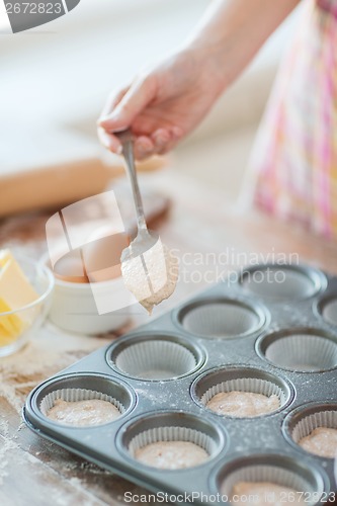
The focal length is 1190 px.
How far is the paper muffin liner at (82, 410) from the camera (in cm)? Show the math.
Opposite edges: (39, 405), (124, 410)
Real size ≈ 6.4 cm
Size in pixels = sqrt((124 - 39)^2 + (410 - 405)^2) = 85 px
Depth = focal length * real size / size in pixels = 1190 * 6.4 / 85 = 89.6 cm
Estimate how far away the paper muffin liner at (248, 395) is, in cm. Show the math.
Opposite edges: (200, 401), (287, 397)
Real size ≈ 6.7 cm
Size in pixels = sqrt((287 - 200)^2 + (401 - 397)^2) = 87 px
Depth = focal length * real size / size in pixels = 1190 * 6.7 / 87 = 91.6 cm
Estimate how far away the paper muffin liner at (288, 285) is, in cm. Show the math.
Opposite edges: (239, 282), (327, 282)
Real size ≈ 7.9 cm
Size in pixels = 327 - 239 = 88 px
Depth = focal length * real size / size in pixels = 1190 * 7.9 / 88 = 106.8 cm
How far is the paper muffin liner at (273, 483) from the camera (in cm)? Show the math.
Opposite edges: (221, 493), (315, 493)
Real size ≈ 6.5 cm
Size in pixels = 315 - 221 = 94 px
Depth = focal length * real size / size in pixels = 1190 * 6.5 / 94 = 82.3 cm
